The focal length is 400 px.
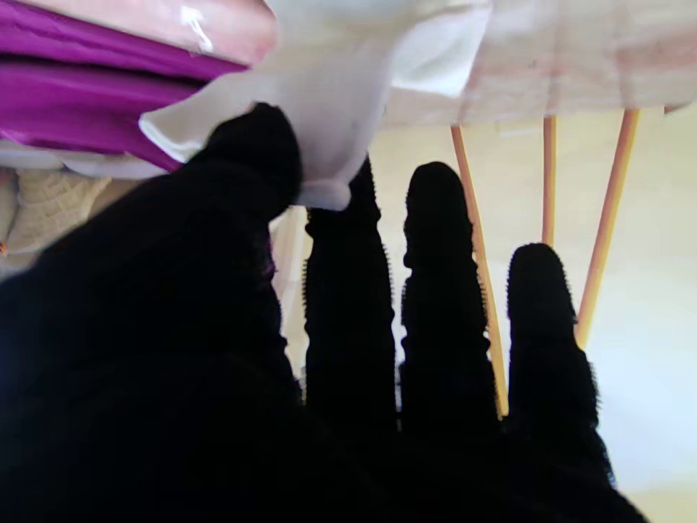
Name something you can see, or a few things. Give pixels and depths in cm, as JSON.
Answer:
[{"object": "cloth", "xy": [325, 110], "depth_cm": 10.1}]

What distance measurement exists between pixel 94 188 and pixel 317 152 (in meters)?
0.865

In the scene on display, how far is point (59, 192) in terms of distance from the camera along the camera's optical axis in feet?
2.641

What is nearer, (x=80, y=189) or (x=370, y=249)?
(x=370, y=249)

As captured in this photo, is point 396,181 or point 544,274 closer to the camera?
point 544,274

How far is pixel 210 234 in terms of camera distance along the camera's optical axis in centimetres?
7.2

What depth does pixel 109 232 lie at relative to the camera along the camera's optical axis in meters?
0.067

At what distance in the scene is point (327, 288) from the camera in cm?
11.2

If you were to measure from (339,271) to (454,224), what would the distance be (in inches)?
1.50

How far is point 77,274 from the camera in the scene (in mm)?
61

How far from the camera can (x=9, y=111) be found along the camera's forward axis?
0.750 ft

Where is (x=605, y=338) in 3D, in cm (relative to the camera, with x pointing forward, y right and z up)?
(37.0, 24.1, -7.2)

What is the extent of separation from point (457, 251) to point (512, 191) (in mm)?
318

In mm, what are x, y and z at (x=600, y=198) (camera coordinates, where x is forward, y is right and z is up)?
(352, 226, 56)

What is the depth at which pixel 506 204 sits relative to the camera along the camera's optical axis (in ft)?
1.330

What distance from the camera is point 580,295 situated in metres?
0.378

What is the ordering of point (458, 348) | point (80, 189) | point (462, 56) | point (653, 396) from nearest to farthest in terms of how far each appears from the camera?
point (458, 348)
point (462, 56)
point (653, 396)
point (80, 189)
